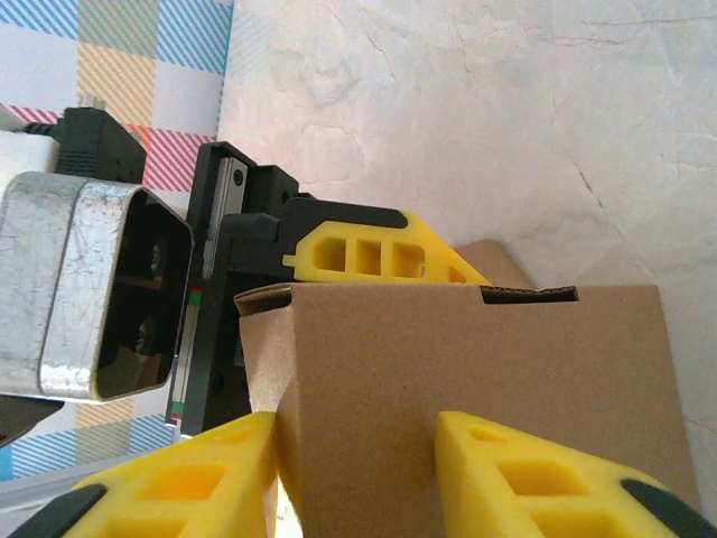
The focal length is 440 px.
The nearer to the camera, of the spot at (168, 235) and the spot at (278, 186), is the spot at (168, 235).
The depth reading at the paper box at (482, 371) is 10.1 cm.
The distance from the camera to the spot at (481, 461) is 6.9 cm.
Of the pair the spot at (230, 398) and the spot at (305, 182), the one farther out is the spot at (305, 182).
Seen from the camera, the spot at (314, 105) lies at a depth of 36.3 cm.
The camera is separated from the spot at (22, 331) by 8.1 cm.
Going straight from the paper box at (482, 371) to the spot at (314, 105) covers 31.3 cm.
